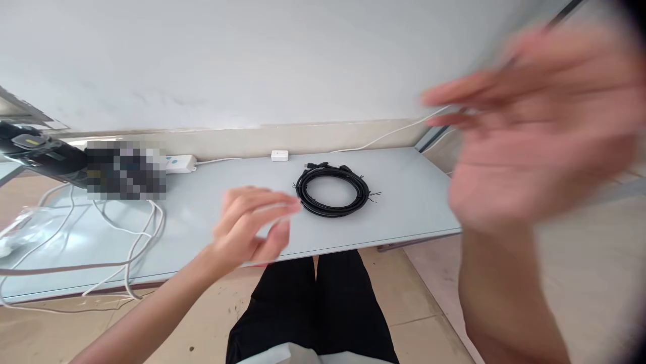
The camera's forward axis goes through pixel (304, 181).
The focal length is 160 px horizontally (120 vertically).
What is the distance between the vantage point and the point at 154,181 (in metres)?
0.415

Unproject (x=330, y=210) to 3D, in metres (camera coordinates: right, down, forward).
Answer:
(0.062, 0.090, 0.376)

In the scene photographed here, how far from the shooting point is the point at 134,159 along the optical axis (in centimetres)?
40.5

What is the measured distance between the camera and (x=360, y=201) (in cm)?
38.3

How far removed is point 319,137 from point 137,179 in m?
0.513

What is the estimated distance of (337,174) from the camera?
0.443 metres

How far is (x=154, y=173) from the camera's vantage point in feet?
1.363

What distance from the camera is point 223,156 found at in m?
0.506

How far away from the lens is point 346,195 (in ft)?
1.314

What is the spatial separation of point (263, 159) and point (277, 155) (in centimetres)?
5.6

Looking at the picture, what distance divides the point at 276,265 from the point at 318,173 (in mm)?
397

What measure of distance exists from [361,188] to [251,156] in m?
0.359

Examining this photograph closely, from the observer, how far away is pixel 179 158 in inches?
18.72

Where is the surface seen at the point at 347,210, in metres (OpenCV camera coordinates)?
(0.102, 0.092, 0.383)

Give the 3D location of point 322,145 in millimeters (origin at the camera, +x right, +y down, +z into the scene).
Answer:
(60, -155, 528)

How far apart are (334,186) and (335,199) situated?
4.6 centimetres

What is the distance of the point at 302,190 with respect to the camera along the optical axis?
0.395 m
